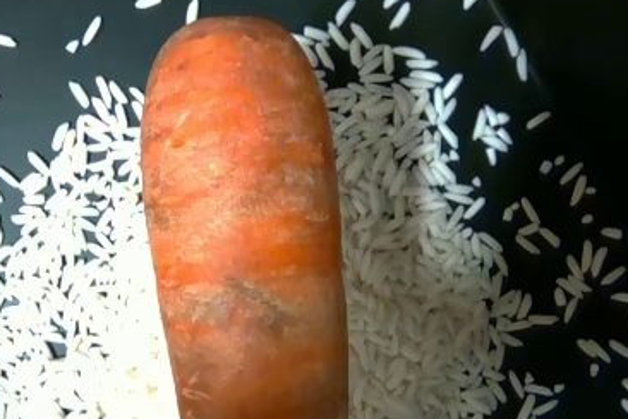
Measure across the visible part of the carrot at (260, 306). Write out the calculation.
Physical span ~ 2.6 cm
Edges: (162, 315), (343, 299)
Apparent span = sqrt((343 - 162)**2 + (315 - 299)**2) = 182 px
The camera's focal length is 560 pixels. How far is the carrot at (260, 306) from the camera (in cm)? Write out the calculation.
Depth = focal length * physical span / apparent span = 560 * 2.6 / 182 = 8.0 cm
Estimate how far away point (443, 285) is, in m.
0.127
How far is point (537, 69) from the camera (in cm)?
12.0
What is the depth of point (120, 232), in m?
0.131
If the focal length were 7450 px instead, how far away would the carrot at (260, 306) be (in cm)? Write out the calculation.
Depth = focal length * physical span / apparent span = 7450 * 2.6 / 182 = 106.4 cm
